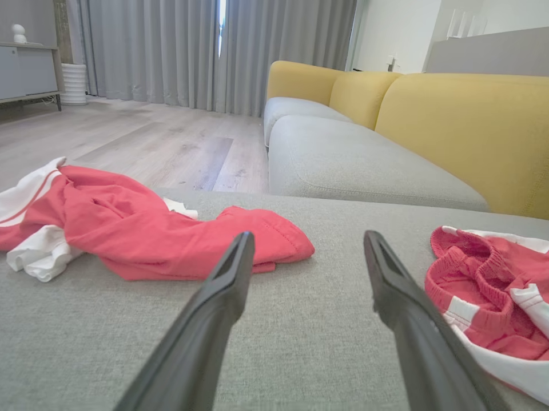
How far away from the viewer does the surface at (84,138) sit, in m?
1.86 m.
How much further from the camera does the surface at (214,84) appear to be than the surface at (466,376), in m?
3.33 m.
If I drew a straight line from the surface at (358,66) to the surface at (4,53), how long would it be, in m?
2.76 m.
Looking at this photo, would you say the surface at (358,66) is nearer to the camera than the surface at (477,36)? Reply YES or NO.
NO.
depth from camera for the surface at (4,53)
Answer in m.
1.86 m.
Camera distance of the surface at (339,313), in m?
0.22 m.
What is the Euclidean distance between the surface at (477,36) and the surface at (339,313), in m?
1.67 m.
